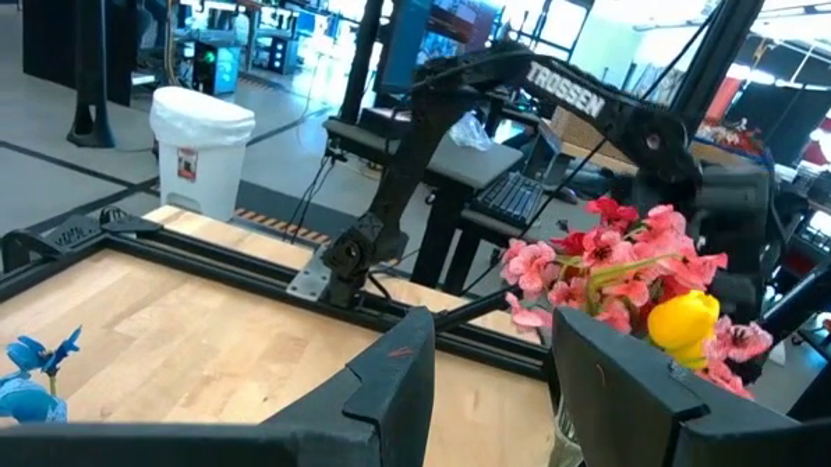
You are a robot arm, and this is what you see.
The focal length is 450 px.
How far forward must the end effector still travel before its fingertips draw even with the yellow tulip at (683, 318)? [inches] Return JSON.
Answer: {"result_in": 5.5}
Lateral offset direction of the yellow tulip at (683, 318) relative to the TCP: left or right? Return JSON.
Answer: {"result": "right"}
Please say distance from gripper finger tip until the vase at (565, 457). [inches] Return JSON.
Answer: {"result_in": 15.5}
